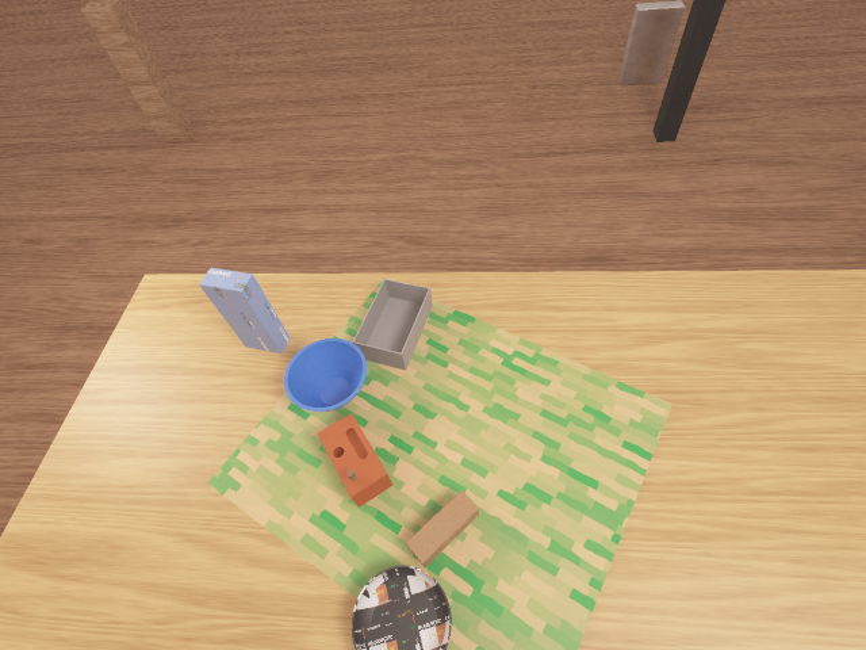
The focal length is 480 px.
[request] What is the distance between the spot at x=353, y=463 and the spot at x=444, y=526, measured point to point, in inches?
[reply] 5
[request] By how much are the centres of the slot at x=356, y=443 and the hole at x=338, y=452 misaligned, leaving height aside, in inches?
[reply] 1
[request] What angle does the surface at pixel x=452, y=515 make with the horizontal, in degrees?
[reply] 0
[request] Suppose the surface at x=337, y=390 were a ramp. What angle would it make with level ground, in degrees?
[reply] 0
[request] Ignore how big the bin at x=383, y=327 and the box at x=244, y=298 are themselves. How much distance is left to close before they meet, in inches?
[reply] 5
